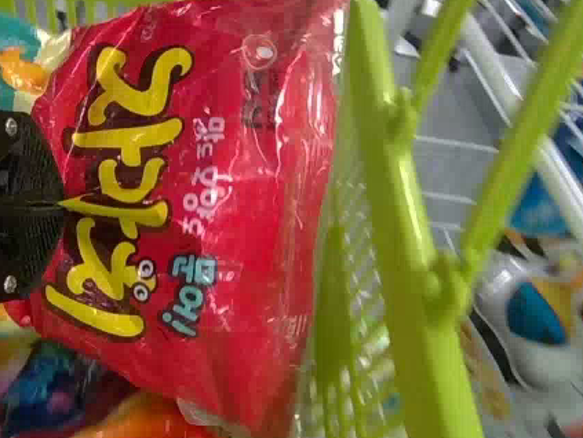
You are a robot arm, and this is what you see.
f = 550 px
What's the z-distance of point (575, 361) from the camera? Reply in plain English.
About 38.1 cm from the camera.
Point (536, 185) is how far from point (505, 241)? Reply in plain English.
Around 5.2 cm, point to point.
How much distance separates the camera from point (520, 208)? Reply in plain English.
Somewhere near 43.5 cm.
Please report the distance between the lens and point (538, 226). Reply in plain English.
42.2 cm from the camera.
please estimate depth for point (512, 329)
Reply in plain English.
41.9 cm or so.
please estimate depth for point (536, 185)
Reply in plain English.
The camera is 42.4 cm from point (536, 185).
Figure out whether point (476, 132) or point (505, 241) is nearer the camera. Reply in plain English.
The nearer one is point (505, 241).
